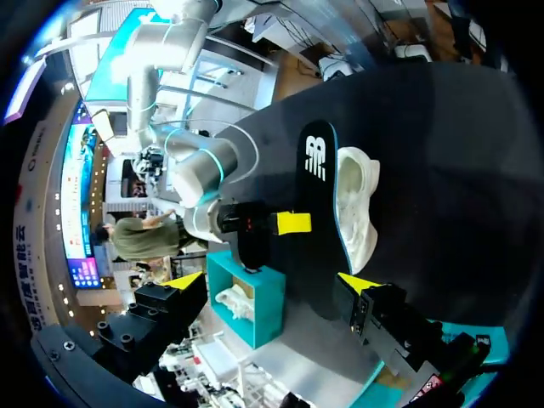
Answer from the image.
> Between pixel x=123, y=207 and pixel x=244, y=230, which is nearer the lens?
pixel x=244, y=230
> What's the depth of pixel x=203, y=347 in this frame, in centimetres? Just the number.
110.8
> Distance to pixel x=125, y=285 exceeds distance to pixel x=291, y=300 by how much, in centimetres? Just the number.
353.1
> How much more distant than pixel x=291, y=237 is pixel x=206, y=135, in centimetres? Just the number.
237.8
